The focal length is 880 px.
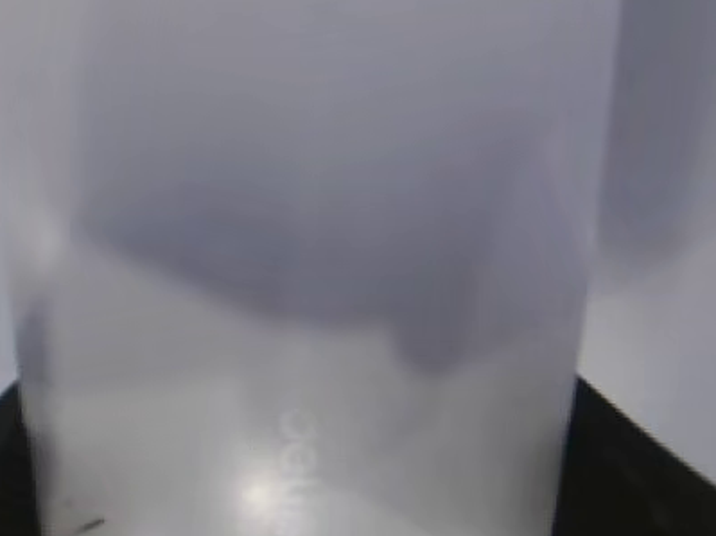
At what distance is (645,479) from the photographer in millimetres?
89

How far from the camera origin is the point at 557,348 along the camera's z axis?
18.2cm

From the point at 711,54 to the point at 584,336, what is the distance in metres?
0.059

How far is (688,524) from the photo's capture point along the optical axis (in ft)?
0.269

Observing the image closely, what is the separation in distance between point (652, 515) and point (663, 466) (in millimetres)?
10

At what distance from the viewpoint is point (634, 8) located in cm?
15.4

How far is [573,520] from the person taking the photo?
3.93 inches

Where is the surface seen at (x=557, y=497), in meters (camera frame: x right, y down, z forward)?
(0.023, 0.026, 0.104)

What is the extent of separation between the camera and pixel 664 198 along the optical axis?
0.172m

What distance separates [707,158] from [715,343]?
4.2cm

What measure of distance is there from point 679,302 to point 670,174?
28 mm

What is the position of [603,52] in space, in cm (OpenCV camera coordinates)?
(4.3, -3.8, 15.6)

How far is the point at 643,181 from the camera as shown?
0.556 ft

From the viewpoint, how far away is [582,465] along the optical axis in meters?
0.096

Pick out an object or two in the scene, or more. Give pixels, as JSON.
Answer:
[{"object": "eraser", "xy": [300, 248]}]
